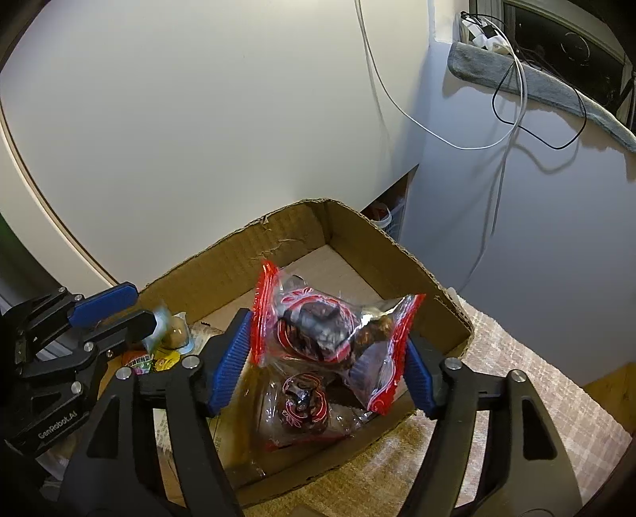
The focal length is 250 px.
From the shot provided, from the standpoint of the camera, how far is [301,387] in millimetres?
126

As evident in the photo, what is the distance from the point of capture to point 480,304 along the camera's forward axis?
644 millimetres

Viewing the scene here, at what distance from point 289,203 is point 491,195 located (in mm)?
454

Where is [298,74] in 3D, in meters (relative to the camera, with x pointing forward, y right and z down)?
(0.213, -0.023, -0.189)

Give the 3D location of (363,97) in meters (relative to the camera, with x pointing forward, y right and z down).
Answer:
(0.298, 0.063, -0.220)

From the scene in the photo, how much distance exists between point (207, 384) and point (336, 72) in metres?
0.32

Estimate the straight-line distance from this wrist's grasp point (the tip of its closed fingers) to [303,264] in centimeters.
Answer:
10.5

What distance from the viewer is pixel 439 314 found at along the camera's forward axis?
0.14 metres

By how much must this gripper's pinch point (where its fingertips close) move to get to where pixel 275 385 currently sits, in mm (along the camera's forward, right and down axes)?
(3, -28, 47)

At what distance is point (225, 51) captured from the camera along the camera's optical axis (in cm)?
14.8

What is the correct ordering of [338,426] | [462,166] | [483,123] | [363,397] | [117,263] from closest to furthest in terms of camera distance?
[363,397] < [338,426] < [117,263] < [483,123] < [462,166]

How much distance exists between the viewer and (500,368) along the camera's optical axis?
14.4 cm

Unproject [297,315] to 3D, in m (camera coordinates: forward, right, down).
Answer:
(0.101, -0.009, 0.028)

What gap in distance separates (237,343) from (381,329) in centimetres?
5.9

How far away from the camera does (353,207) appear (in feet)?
1.45

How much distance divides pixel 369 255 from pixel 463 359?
0.12 meters

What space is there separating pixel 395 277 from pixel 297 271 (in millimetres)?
93

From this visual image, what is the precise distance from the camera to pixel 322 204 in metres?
0.21

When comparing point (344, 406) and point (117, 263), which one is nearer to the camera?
point (344, 406)

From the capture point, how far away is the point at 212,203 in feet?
0.76

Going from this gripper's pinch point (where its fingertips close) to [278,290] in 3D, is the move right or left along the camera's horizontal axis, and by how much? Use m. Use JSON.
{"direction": "left", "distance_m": 0.021}

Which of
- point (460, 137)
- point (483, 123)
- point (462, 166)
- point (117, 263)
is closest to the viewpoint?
point (117, 263)

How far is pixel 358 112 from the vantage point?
1.020 ft

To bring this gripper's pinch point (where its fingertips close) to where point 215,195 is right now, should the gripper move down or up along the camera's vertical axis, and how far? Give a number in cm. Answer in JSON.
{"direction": "up", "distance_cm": 9.3}

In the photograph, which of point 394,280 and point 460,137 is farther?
point 460,137

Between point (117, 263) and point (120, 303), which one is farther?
point (117, 263)
